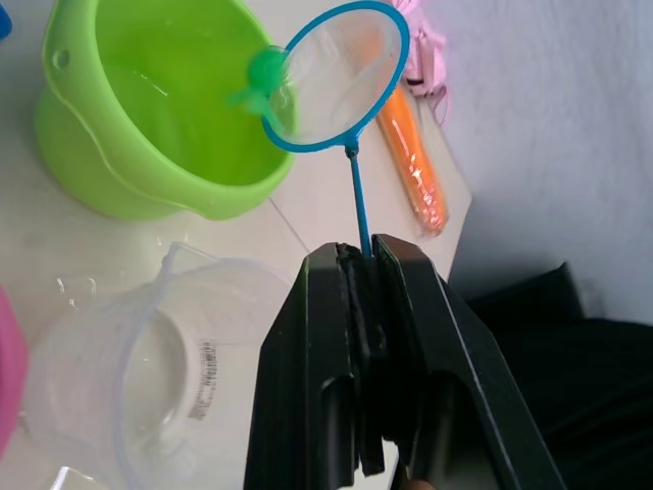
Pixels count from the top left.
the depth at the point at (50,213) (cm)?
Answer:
19.9 cm
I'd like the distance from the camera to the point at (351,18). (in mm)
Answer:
195 mm
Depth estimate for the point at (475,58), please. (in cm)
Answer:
62.4 cm
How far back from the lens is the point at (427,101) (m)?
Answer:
0.651 m
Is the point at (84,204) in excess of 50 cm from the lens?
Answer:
no
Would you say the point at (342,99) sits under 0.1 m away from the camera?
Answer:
no
